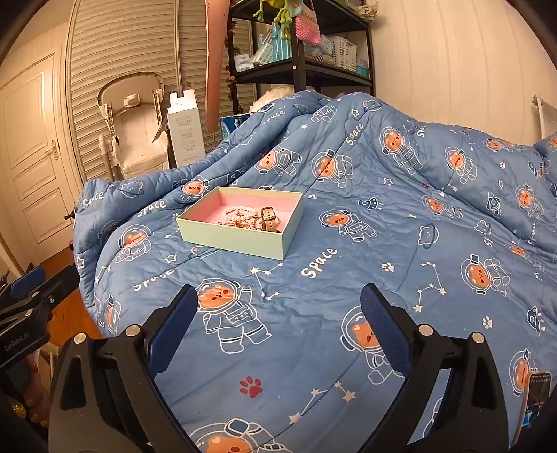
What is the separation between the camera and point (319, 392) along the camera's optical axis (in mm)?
148

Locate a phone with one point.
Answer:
[538, 394]

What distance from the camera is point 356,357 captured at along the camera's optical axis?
17.8 centimetres

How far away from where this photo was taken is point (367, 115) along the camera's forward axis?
46.8 centimetres

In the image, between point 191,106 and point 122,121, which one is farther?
point 122,121

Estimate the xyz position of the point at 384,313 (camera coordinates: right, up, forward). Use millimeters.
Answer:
(45, -38, 78)

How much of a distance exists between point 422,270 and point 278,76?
3.384 ft

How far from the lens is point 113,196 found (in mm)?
366

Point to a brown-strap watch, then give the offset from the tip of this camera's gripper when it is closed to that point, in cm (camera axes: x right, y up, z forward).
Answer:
(269, 218), offset (-1.4, 4.6, 20.2)

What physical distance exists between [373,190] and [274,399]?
0.470 metres

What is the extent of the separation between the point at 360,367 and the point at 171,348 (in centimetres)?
18.2

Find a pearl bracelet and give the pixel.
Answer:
[238,210]

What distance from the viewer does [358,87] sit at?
3.894 ft

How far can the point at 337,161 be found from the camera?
491 mm

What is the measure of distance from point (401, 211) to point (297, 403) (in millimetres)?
422

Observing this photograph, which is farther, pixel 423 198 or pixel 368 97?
pixel 368 97

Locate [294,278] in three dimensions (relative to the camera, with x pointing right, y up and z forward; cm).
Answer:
(2.3, -7.4, 28.6)

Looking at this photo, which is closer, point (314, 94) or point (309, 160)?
point (309, 160)

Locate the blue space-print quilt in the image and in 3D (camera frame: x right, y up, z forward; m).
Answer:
(383,226), at (0.199, -0.003, 0.373)

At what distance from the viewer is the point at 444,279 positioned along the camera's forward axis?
244mm

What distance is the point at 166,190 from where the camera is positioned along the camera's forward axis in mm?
472
